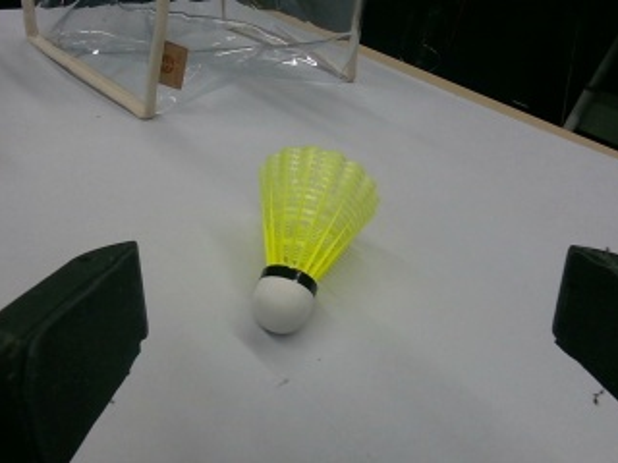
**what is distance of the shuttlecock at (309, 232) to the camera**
18.8 centimeters.

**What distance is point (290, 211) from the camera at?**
19.3 centimeters.

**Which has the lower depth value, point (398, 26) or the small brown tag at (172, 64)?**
The small brown tag at (172, 64).

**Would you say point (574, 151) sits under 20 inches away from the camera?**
Yep.

